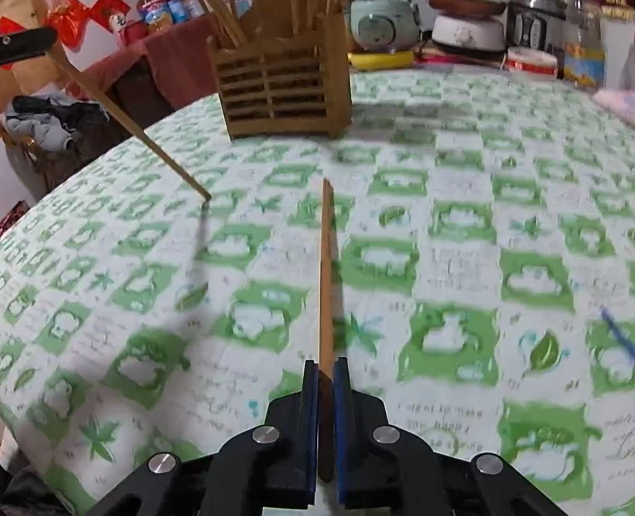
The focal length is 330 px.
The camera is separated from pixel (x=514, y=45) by 69 centimeters.
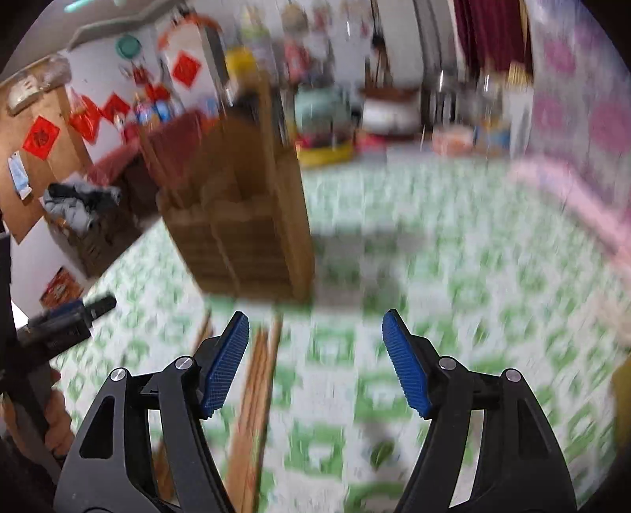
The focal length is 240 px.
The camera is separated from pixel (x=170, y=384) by 6 centimeters.
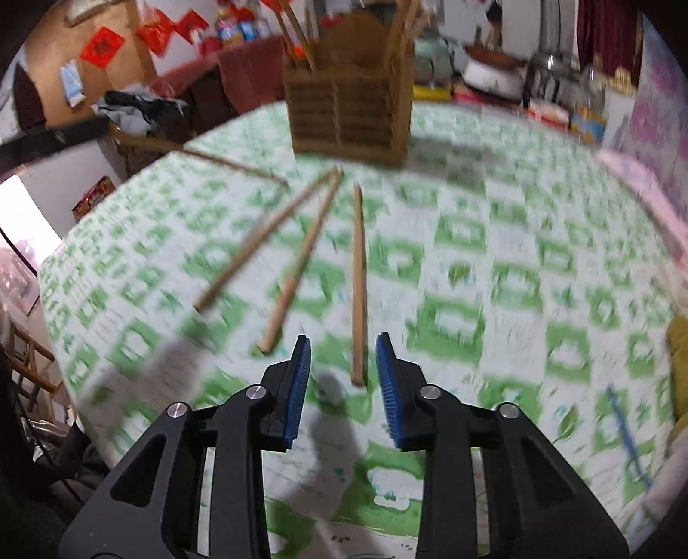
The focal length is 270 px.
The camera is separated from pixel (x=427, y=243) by 20 centimeters.
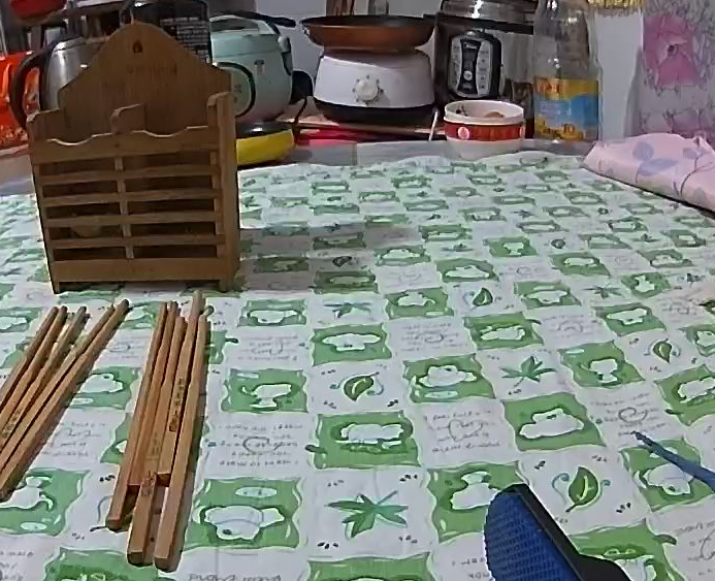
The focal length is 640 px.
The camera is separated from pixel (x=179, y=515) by 23 centimeters.
